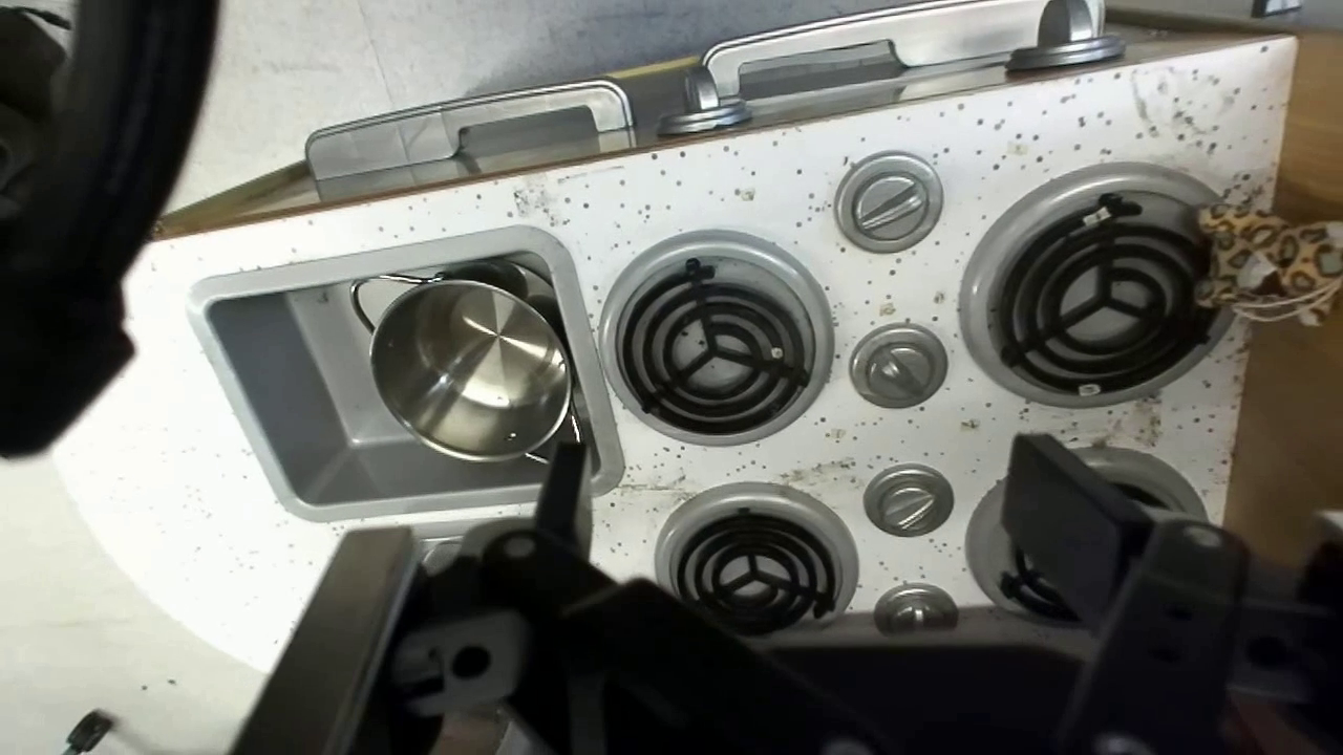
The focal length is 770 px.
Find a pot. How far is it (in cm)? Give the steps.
Position in the image: (473, 372)
Endpoints: (371, 370), (570, 370)
Span in pixels = 570 - 371 = 199 px
Physical span ≈ 12.9 cm
Depth = focal length × physical span / span in pixels = 770 × 12.9 / 199 = 49.9 cm
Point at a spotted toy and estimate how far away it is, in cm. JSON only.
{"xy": [1271, 253], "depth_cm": 32.7}
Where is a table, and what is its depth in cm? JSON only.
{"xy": [651, 200], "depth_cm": 39.7}
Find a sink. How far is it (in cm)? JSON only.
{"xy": [283, 382], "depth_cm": 52.4}
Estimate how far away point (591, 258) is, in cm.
41.7
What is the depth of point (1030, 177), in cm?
37.5
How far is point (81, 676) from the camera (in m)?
1.551
